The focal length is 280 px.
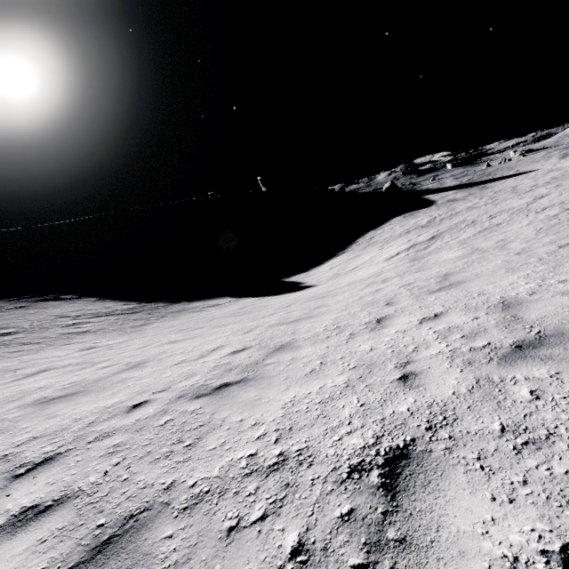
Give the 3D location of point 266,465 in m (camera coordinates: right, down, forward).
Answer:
(-0.16, 1.61, 2.53)

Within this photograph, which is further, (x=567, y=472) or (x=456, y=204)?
(x=456, y=204)

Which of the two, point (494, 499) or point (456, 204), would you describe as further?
point (456, 204)

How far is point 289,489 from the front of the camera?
2.18 meters

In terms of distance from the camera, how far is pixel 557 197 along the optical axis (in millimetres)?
17094

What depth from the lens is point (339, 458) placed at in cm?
235

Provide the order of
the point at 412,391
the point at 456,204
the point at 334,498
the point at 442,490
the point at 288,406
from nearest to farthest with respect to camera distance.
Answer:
the point at 442,490 < the point at 334,498 < the point at 412,391 < the point at 288,406 < the point at 456,204

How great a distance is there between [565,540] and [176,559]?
223 cm

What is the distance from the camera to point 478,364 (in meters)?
3.17

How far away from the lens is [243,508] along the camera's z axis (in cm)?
213

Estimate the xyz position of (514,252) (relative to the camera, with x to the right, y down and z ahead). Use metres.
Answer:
(7.27, -1.03, 9.00)

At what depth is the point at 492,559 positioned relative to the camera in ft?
4.72

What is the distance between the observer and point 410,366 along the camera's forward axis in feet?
11.7

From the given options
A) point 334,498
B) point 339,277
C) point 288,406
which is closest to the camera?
point 334,498

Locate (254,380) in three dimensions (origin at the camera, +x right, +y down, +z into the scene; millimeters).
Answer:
(-485, 1558, 4637)

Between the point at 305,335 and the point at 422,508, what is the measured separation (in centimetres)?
485

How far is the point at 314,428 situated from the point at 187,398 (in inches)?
97.4

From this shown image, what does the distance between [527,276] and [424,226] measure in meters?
24.6

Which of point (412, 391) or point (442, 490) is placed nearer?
point (442, 490)

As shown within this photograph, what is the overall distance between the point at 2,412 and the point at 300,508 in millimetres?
6926

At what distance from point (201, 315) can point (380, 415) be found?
51.7 feet

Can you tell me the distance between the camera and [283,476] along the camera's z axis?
91.9 inches

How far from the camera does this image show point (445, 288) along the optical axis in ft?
23.2
